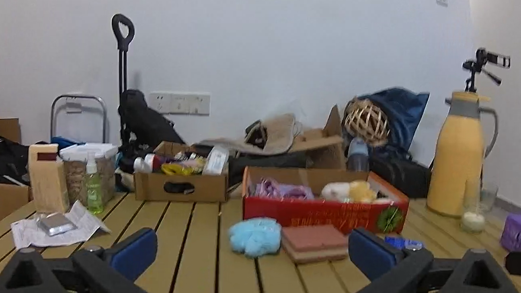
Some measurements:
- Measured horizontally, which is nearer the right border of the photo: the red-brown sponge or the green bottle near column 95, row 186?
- the red-brown sponge
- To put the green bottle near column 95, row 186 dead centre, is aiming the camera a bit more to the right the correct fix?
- no
